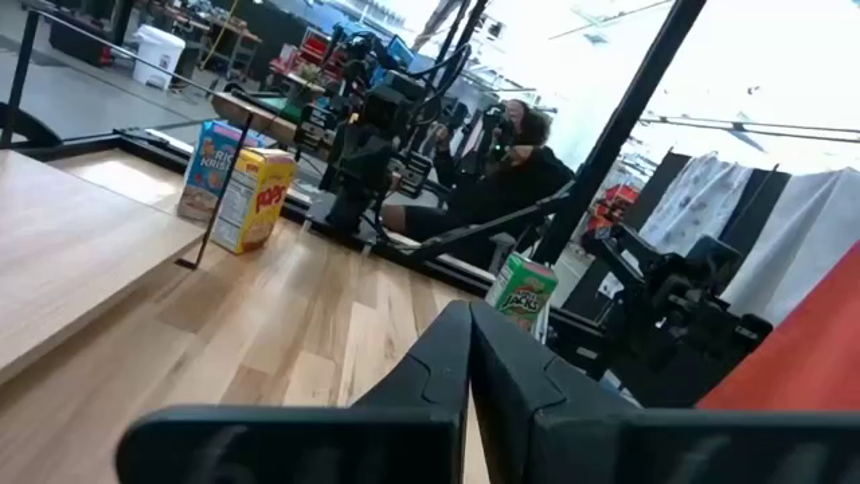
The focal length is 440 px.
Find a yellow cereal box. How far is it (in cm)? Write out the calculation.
Position in the image: (249, 213)
Edge pixels: (234, 251), (271, 149)
Size in the image = √((271 − 234)² + (251 − 149)²) = 109 px
Physical size ≈ 13.5 cm
Distance from the camera = focal length × physical size ÷ size in the image = 440 × 13.5 ÷ 109 = 54.5 cm
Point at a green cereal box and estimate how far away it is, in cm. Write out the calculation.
Position in the image: (524, 287)
Edge pixels: (496, 279), (545, 303)
Size in the image = √((545 − 496)² + (303 − 279)²) = 55 px
Physical size ≈ 8.6 cm
Distance from the camera = focal length × physical size ÷ size in the image = 440 × 8.6 ÷ 55 = 68.8 cm
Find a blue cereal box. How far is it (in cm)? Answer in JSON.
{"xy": [219, 135], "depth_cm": 54.1}
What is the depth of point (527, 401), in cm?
6.2
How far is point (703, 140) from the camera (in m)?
4.135
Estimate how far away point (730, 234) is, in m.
2.446
